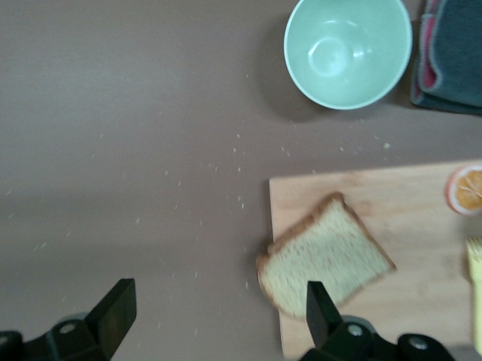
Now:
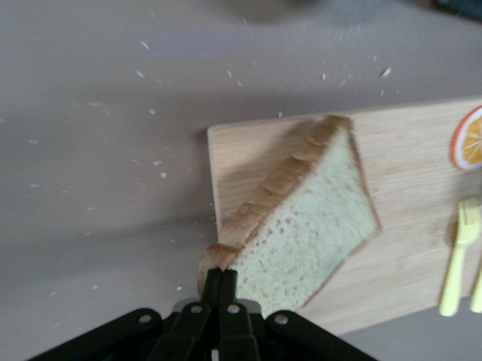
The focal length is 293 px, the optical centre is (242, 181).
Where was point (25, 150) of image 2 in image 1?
[174, 188]
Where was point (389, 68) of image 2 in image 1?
[388, 143]
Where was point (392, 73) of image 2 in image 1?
[391, 146]
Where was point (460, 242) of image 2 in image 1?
[477, 278]
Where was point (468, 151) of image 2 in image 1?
[463, 199]
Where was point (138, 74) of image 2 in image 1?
[233, 150]
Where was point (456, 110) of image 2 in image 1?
[444, 169]
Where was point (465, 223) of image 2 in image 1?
[477, 260]
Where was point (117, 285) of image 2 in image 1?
[209, 276]
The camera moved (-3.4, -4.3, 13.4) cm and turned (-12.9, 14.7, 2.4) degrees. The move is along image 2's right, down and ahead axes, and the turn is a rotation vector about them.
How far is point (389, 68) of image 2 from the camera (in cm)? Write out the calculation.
Same point in image 1: (388, 143)
Lens distortion: small
Without the rotation = (388, 143) rotated by (12.9, -14.7, -2.4) degrees = (305, 75)
Shift in x = 305 − 389 = -84 px
Pixels from centre = 305 − 242 = 63 px
Depth = (focal length × move right − pixels from centre × move ahead) ÷ shift = (293 × (-3.4) − 63 × 13.4) ÷ (-84) = (-996.2 − 844.2) ÷ (-84) = -1840.4 ÷ (-84) = 21.9 cm
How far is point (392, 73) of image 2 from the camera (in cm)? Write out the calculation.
Same point in image 1: (391, 146)
Lens distortion: small
Without the rotation = (391, 146) rotated by (12.9, -14.7, -2.4) degrees = (308, 78)
Shift in x = 308 − 392 = -84 px
Pixels from centre = 308 − 242 = 66 px
Depth = (focal length × move right − pixels from centre × move ahead) ÷ shift = (293 × (-3.4) − 66 × 13.4) ÷ (-84) = (-996.2 − 884.4) ÷ (-84) = -1880.6 ÷ (-84) = 22.4 cm
